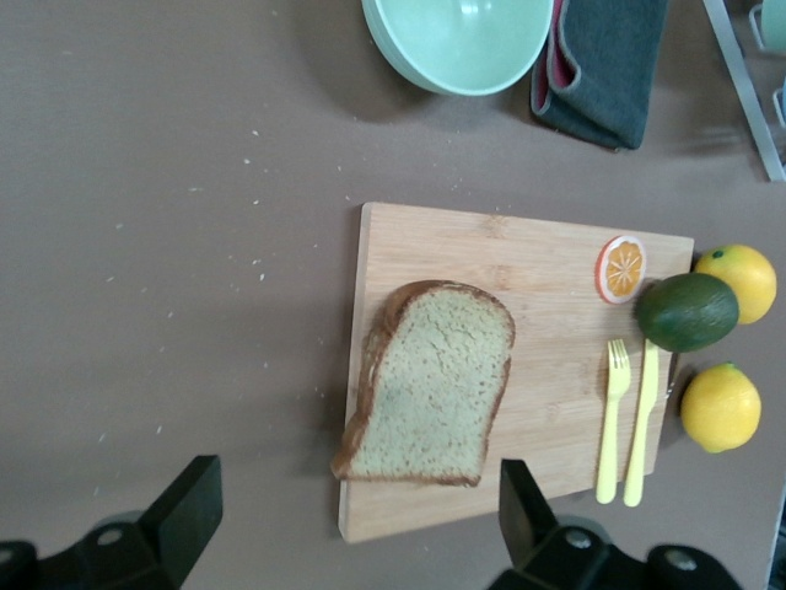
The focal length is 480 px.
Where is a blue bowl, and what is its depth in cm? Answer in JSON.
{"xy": [468, 48], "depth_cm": 30.0}
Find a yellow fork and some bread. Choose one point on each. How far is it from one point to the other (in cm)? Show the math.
Yellow fork: at (618, 387), depth ≈ 41.2 cm
Bread: at (435, 369), depth ≈ 32.0 cm
Gap in the image plane ≈ 17.0 cm
Depth gap = 41.2 − 32.0 = 9.2 cm
Total distance = √(gap in the image plane² + depth gap²) = √(17.0² + 9.2²) = 19.3 cm
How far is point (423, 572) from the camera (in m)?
0.39
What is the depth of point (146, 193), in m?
0.26
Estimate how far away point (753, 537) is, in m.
0.61
